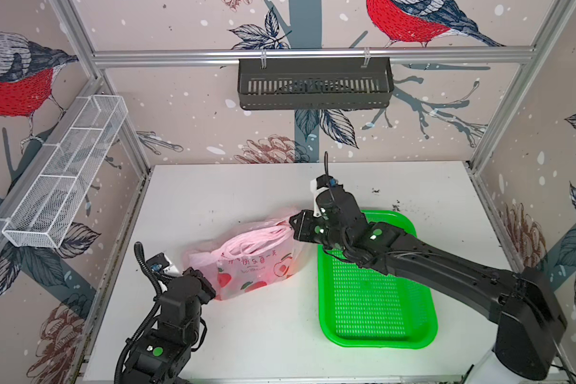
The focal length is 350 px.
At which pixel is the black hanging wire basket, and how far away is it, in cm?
(279, 84), 110.3 cm
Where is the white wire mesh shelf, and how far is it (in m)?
(61, 175), 0.794 m
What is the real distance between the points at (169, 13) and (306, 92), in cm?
43.8
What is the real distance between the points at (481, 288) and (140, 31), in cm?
99.2
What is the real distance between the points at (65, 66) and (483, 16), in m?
1.096
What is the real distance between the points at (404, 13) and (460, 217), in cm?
63.0
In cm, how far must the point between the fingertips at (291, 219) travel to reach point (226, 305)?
29.6
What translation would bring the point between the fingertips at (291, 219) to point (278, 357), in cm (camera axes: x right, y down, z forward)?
-3.2, 32.9, 0.4
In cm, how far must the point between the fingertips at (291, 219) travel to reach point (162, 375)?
41.2
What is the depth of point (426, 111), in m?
1.138
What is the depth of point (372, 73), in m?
0.960
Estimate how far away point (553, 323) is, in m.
0.474
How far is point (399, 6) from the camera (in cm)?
90.4
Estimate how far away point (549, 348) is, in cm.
45.6
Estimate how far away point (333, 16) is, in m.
0.921
